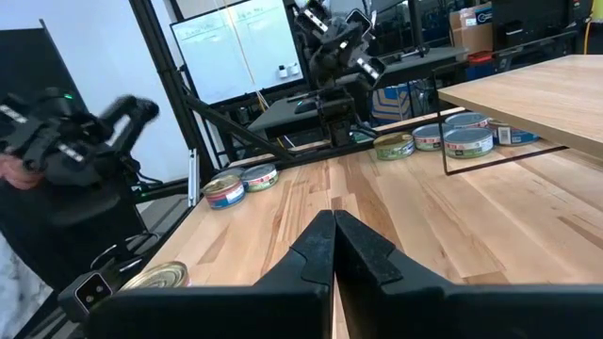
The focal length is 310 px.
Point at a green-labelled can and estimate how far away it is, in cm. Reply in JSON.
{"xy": [394, 145], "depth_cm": 64.5}
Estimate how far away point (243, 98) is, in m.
1.665
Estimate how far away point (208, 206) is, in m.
0.678
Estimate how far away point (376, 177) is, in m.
0.587
